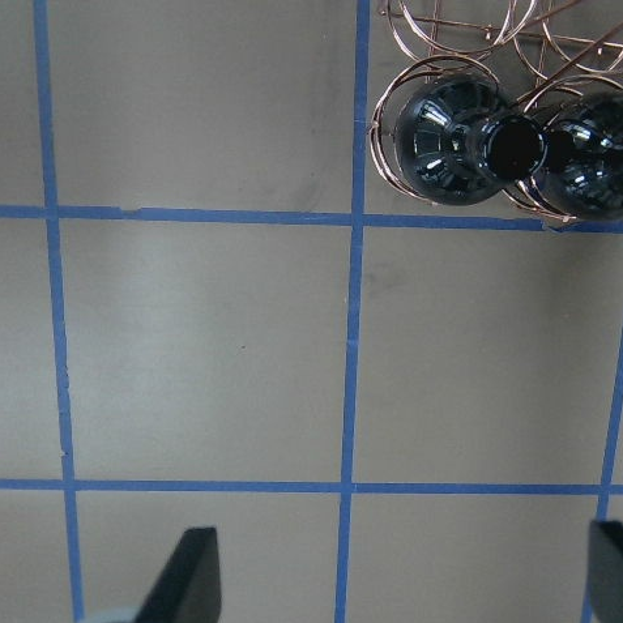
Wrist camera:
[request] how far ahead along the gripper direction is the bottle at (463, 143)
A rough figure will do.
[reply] Roughly 0.15 m
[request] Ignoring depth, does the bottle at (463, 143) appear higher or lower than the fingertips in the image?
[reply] Higher
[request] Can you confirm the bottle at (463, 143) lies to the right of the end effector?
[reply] Yes
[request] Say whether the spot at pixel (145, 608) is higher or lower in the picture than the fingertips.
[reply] Lower
